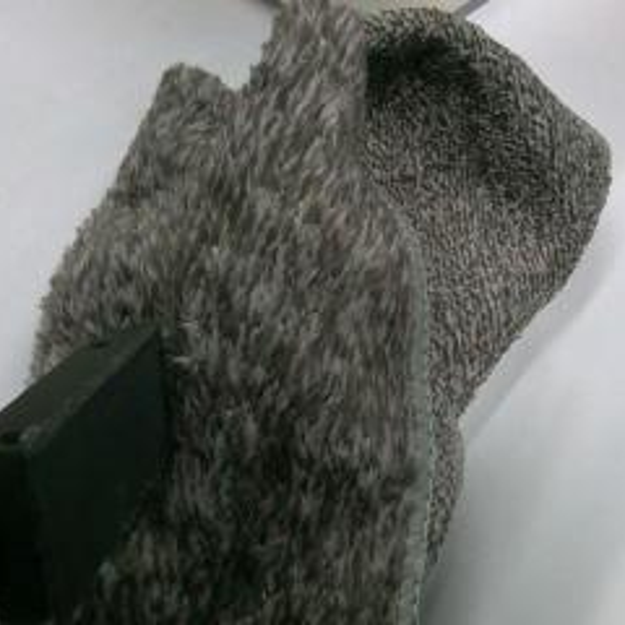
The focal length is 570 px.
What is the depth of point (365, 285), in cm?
10.9
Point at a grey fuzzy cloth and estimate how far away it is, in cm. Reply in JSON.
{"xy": [339, 225], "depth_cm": 10.4}
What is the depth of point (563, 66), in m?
0.238
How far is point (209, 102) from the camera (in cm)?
15.5
